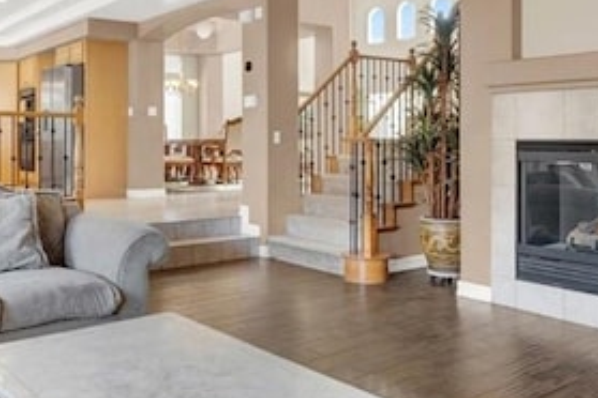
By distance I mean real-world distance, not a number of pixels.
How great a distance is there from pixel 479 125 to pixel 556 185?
675mm

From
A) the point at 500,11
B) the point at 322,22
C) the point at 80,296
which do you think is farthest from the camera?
the point at 322,22

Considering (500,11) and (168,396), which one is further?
(500,11)

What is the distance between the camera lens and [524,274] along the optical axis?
4635mm

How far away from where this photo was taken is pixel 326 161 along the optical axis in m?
7.66

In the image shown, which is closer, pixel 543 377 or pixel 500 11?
pixel 543 377

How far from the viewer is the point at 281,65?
249 inches

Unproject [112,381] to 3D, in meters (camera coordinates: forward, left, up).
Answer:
(1.87, 0.55, -0.52)

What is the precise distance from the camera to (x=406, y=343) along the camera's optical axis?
384cm

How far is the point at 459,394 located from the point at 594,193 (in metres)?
1.94

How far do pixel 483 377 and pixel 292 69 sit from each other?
392 centimetres

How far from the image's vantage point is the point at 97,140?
28.4ft

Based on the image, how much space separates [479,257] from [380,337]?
1.32m

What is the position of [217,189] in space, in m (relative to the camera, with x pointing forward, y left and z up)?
(10.24, 1.35, 0.18)

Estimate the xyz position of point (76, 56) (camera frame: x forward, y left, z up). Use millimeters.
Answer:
(8576, 3176, 2023)

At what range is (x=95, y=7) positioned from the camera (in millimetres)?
7687

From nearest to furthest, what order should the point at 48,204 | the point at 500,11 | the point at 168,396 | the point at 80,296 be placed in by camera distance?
the point at 168,396 → the point at 80,296 → the point at 48,204 → the point at 500,11

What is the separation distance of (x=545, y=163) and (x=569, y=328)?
1.06m

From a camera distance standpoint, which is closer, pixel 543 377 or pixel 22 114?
pixel 543 377

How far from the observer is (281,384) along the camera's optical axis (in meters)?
1.91

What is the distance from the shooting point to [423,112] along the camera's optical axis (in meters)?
5.60

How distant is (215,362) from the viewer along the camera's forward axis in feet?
6.77

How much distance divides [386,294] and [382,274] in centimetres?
41
